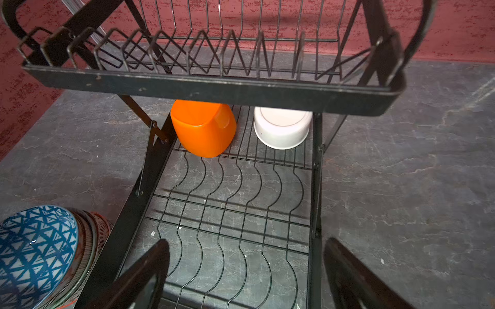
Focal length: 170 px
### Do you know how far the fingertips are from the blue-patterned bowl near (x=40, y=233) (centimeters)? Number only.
27.7

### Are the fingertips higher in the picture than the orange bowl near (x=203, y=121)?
no

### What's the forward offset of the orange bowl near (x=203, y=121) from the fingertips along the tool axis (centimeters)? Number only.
20.6

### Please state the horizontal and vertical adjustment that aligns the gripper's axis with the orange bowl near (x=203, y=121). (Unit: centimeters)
left: 6.8 and up: 0.3

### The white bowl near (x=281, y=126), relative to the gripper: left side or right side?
right

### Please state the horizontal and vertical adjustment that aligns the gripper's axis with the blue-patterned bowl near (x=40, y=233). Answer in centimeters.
left: 24.9 and down: 8.9

